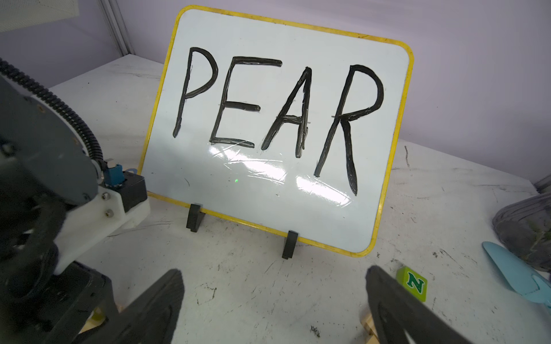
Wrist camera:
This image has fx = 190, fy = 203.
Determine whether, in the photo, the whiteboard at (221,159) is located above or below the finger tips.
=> above
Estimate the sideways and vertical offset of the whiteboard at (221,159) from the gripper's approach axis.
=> 0.076m left; 0.027m down
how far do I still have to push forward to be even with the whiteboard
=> 0.193m
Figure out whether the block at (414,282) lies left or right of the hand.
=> right
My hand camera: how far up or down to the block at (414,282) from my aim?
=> 0.152m down
